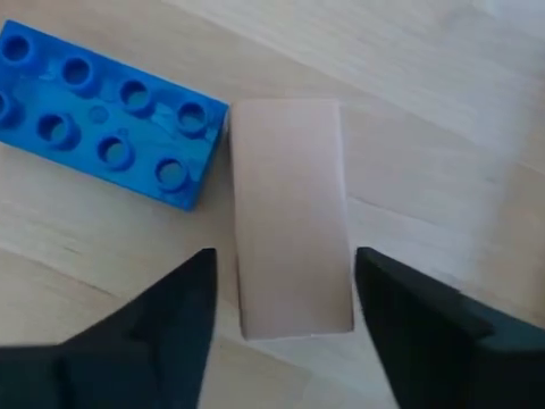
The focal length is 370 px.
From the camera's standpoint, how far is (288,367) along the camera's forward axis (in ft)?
0.402

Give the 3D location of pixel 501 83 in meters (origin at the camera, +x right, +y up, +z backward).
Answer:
(0.086, 0.046, -0.140)

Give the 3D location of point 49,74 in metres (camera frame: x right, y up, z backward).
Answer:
(-0.060, 0.035, -0.095)

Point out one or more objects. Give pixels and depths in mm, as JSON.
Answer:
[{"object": "studded blue brick", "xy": [93, 108], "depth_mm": 96}, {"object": "smooth tan block", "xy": [290, 216], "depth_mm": 95}, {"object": "wood table", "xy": [484, 125], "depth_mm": 138}]

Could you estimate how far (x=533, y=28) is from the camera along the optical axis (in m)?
0.143

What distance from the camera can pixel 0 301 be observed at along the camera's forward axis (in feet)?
0.358

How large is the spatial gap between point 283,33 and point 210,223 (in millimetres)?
71

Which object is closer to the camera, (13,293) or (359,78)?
(13,293)

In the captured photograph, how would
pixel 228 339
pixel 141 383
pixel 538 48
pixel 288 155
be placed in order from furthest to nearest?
pixel 538 48, pixel 228 339, pixel 288 155, pixel 141 383

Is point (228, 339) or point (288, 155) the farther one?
point (228, 339)

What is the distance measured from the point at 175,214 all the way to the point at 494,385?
0.309 feet

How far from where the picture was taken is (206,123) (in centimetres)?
9.8

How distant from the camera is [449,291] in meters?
0.077

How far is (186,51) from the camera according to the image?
12.2 centimetres

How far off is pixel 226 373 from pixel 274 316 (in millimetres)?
41

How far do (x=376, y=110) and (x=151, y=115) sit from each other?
0.256ft

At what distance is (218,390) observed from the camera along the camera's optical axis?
0.119 meters

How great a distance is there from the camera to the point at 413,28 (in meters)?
0.135
